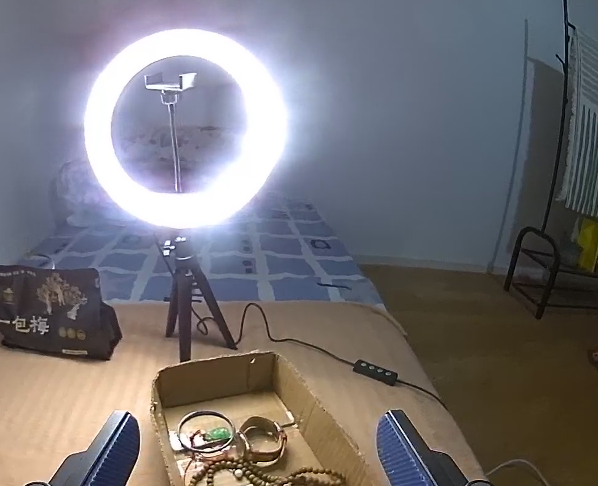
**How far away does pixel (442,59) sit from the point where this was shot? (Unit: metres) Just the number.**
1.65

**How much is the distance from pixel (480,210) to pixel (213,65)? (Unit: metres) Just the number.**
1.88

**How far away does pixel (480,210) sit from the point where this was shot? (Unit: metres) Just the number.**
1.94

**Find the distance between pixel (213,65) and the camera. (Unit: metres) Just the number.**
0.42

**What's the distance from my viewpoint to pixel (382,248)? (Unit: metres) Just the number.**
1.93

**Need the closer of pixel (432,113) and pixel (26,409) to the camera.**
pixel (26,409)

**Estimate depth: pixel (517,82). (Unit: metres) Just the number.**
1.72

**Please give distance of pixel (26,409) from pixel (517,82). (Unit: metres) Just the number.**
2.38

